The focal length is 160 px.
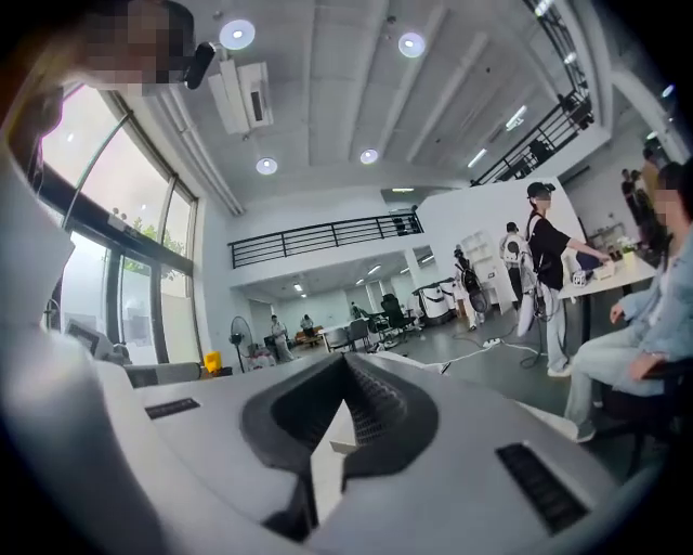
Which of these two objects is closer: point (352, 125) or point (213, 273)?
point (213, 273)

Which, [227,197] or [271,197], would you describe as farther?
[271,197]

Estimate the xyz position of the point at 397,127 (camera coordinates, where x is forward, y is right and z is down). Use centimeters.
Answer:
(405.0, 156.8, -462.6)

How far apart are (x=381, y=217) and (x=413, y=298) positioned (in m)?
2.677

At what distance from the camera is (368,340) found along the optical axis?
11.118 feet

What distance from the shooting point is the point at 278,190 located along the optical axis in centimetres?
459.4

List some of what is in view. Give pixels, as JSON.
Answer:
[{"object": "standing person", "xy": [547, 260]}, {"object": "seated person", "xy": [639, 348]}]

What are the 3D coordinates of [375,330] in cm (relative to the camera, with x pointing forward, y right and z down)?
(343.6, 58.4, 124.3)

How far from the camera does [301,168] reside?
473.8 centimetres

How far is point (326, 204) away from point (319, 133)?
2133mm

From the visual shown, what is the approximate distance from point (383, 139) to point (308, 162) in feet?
8.452

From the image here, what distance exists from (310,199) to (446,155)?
222.95 inches

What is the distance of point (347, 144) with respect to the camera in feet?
14.550

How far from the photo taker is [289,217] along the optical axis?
14.874 ft

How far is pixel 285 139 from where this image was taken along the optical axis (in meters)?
3.600

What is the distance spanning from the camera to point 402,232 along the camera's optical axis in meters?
5.255

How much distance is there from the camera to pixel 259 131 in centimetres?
309.9

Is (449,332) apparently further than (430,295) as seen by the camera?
No
